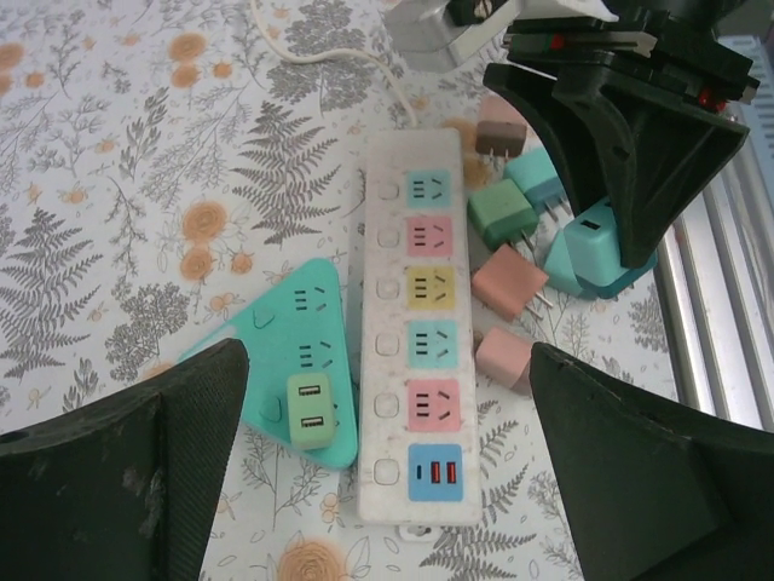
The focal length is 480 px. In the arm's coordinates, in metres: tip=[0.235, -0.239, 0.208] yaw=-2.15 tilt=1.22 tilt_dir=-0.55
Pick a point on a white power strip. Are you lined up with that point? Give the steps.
White power strip: pixel (420, 477)
Spot straight below the gripper: (413, 410)
Error right in the image ≈ 0.004 m
Error up in the image ≈ -0.041 m
Image right, in the arm's axes = (cos(yaw), sin(yaw)) = (cos(-2.15), sin(-2.15)) = (-0.547, -0.837)
Image up, in the arm's axes = (-sin(yaw), cos(yaw)) = (0.837, -0.547)
Move = error right · image right + error up · image up = 0.004 · (-0.547, -0.837) + (-0.041) · (0.837, -0.547) = (-0.037, 0.019) m
Target = tip + move = (0.235, -0.239) + (-0.037, 0.019) = (0.198, -0.220) m
Distance to move = √((-0.037)² + 0.019²) = 0.042 m
Lined up (within 0.02 m)? 0.042 ≥ 0.02, so no
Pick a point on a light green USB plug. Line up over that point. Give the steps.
Light green USB plug: pixel (310, 396)
Spot straight below the gripper: (413, 410)
Error right in the image ≈ -0.057 m
Error up in the image ≈ 0.003 m
Image right, in the arm's axes = (cos(yaw), sin(yaw)) = (cos(-2.15), sin(-2.15)) = (-0.547, -0.837)
Image up, in the arm's axes = (-sin(yaw), cos(yaw)) = (0.837, -0.547)
Move = error right · image right + error up · image up = -0.057 · (-0.547, -0.837) + 0.003 · (0.837, -0.547) = (0.034, 0.046) m
Target = tip + move = (0.235, -0.239) + (0.034, 0.046) = (0.269, -0.193) m
Distance to move = √(0.034² + 0.046²) = 0.057 m
Lined up already (within 0.02 m)? 0.057 ≥ 0.02, so no
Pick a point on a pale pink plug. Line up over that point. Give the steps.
Pale pink plug: pixel (503, 354)
Spot straight below the gripper: (413, 410)
Error right in the image ≈ 0.060 m
Error up in the image ≈ 0.036 m
Image right, in the arm's axes = (cos(yaw), sin(yaw)) = (cos(-2.15), sin(-2.15)) = (-0.547, -0.837)
Image up, in the arm's axes = (-sin(yaw), cos(yaw)) = (0.837, -0.547)
Move = error right · image right + error up · image up = 0.060 · (-0.547, -0.837) + 0.036 · (0.837, -0.547) = (-0.003, -0.070) m
Target = tip + move = (0.235, -0.239) + (-0.003, -0.070) = (0.232, -0.309) m
Distance to move = √((-0.003)² + (-0.070)²) = 0.070 m
Lined up already (within 0.02 m)? 0.070 ≥ 0.02, so no
